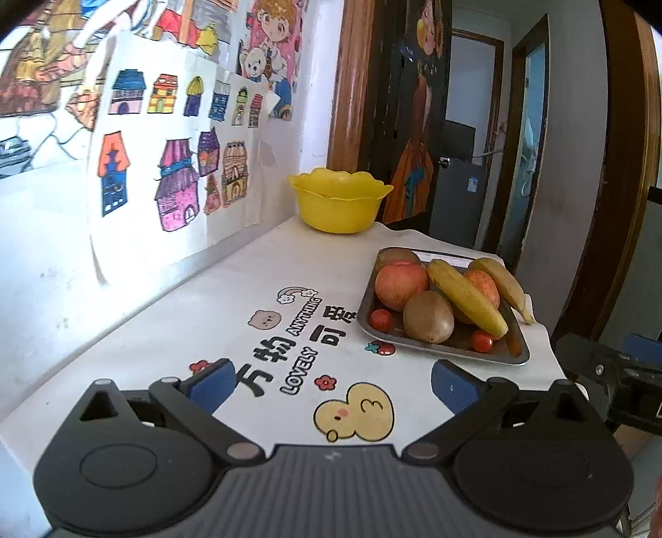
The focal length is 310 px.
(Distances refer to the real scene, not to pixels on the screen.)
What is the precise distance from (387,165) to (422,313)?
805mm

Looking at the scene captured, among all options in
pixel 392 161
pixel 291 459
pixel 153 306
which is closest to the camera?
pixel 291 459

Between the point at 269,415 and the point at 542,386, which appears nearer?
the point at 269,415

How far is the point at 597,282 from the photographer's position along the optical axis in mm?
733

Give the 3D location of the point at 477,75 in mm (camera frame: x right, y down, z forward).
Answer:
(1184, -1738, 1892)

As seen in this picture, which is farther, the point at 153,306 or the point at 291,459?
the point at 153,306

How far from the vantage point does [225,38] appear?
0.996 feet

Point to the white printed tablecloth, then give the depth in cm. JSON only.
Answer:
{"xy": [232, 298], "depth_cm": 35.8}

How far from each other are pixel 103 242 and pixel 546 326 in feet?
4.948

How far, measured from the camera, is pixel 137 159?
9.79 inches

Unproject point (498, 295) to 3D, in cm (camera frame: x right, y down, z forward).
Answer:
(20.4, 1.1, 34.4)

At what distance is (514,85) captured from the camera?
176.3cm

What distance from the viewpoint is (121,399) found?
0.068 meters

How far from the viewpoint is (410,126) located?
1.037 metres

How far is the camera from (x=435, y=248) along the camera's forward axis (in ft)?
2.076

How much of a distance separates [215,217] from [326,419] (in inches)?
12.95

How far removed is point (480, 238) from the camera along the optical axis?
2.437 meters

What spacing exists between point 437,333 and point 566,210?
4.243 feet
